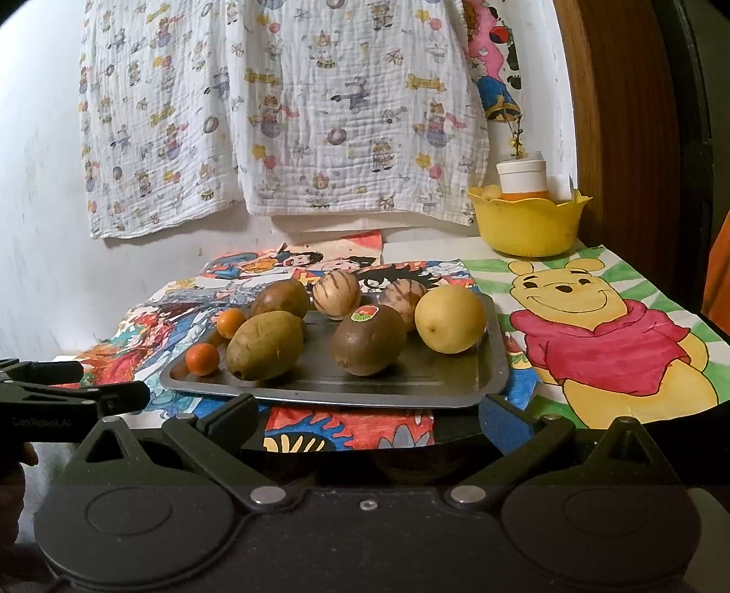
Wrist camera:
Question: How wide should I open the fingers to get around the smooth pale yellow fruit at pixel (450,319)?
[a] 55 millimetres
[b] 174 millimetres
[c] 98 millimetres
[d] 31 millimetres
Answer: [a] 55 millimetres

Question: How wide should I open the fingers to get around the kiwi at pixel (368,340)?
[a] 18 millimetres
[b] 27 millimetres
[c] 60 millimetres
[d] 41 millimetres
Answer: [c] 60 millimetres

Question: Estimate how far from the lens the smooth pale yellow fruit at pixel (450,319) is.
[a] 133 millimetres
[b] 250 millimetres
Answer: [b] 250 millimetres

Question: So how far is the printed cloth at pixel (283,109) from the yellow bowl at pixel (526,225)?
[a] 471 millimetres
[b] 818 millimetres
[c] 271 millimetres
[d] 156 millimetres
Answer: [a] 471 millimetres

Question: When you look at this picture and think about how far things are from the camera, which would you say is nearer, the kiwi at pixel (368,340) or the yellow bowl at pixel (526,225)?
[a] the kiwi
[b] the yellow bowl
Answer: [a] the kiwi

